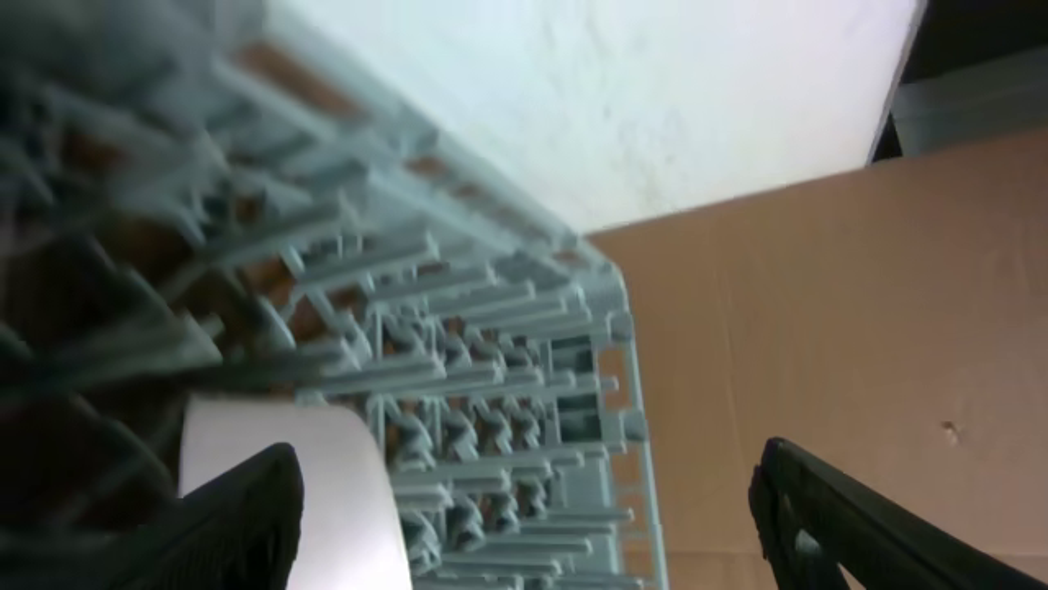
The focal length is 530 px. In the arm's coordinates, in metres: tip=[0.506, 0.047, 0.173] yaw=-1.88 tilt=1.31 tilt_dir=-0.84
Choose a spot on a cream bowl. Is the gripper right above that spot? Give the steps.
Cream bowl: pixel (347, 508)
Spot straight below the gripper: (40, 539)
Gap right in the picture ~ 0.025 m
Gap up in the picture ~ 0.006 m
Picture right, in the arm's axes = (cos(yaw), sin(yaw)) = (cos(-1.88), sin(-1.88)) = (-0.304, -0.953)
Picture up, in the arm's axes = (-sin(yaw), cos(yaw)) = (0.953, -0.304)
Move = gap right * picture right + gap up * picture up = 0.025 * (-0.304, -0.953) + 0.006 * (0.953, -0.304) = (-0.002, -0.026) m
Goal = tip + move = (0.506, 0.047) + (-0.002, -0.026) = (0.504, 0.021) m
Length of the move = sqrt((-0.002)**2 + (-0.026)**2) = 0.026 m
Lined up (within 0.02 m)? 0.026 >= 0.02, so no
